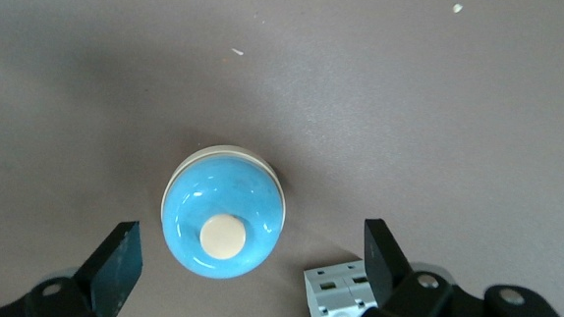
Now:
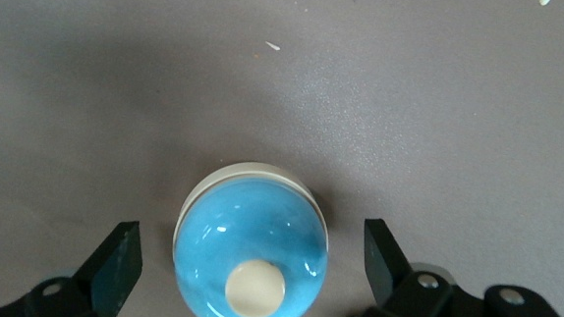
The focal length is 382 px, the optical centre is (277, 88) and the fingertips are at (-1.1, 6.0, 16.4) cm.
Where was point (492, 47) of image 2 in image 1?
[417, 47]
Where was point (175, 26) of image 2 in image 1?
[159, 37]
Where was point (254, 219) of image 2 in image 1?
[223, 185]
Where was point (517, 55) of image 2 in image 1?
[437, 53]
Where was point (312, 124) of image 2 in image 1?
[272, 113]
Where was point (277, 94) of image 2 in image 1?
[242, 90]
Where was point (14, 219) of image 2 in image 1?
[35, 195]
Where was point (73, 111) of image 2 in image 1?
[79, 108]
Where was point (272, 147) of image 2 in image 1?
[240, 133]
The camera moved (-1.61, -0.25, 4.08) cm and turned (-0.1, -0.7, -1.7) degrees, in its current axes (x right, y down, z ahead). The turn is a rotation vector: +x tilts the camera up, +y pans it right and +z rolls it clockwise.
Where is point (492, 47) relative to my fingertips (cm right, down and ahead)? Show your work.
Match in image 1: (417, 47)
Lens distortion: small
Corrected for the turn = (417, 47) rotated by (0.1, 0.7, 1.7) degrees = (424, 50)
Parallax in x = 424 - 492 = -68 px
Pixels from centre = 424 - 277 = 147 px
Depth = (focal length · move right - pixels from centre · move ahead) / parallax = (382 · (-1.61) - 147 · 4.08) / (-68) = (-615.02 - 599.76) / (-68) = -1214.78 / (-68) = 17.9 cm
Right of the camera = (x - centre x) · depth / focal length = (492 - 277) · 17.9 / 382 = 10.1 cm
Down from the camera = (y - centre y) · depth / focal length = (47 - 88) · 17.9 / 382 = -1.9 cm
From the fingertips = (right, down, depth) - fingertips = (10.1, -1.9, 17.9) - (-1.1, 6.0, 16.4) = (11.2, -7.9, 1.5) cm
Between the fingers? no
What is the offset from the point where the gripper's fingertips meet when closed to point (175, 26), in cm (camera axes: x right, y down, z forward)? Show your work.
Match in image 1: (159, 37)
Lens distortion: small
Corrected for the turn = (159, 37) rotated by (0.1, 0.7, 1.7) degrees = (166, 33)
Parallax in x = 166 - 175 = -9 px, too small to triangulate
Depth by eye ≈ 15.6 cm
Right of the camera = (x - centre x) · depth / focal length = (175 - 277) · 15.6 / 382 = -4.2 cm
Down from the camera = (y - centre y) · depth / focal length = (26 - 88) · 15.6 / 382 = -2.5 cm
From the fingertips = (right, down, depth) - fingertips = (-4.2, -2.5, 15.6) - (-1.1, 6.0, 16.4) = (-3.1, -8.5, -0.8) cm
Between the fingers? no
